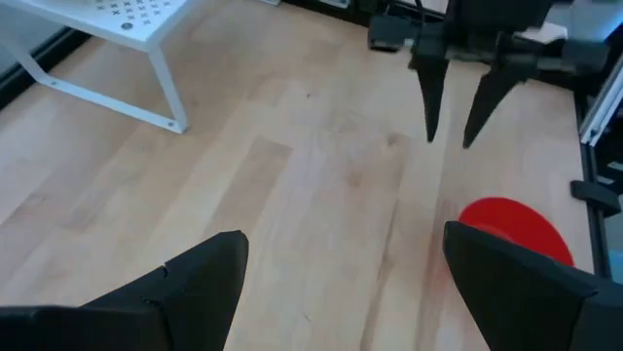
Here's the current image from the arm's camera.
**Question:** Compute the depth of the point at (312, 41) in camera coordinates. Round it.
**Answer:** 50 cm

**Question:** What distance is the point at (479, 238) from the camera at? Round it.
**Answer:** 9 cm

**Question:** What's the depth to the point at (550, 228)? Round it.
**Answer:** 32 cm

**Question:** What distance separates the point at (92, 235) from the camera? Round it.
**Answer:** 32 cm

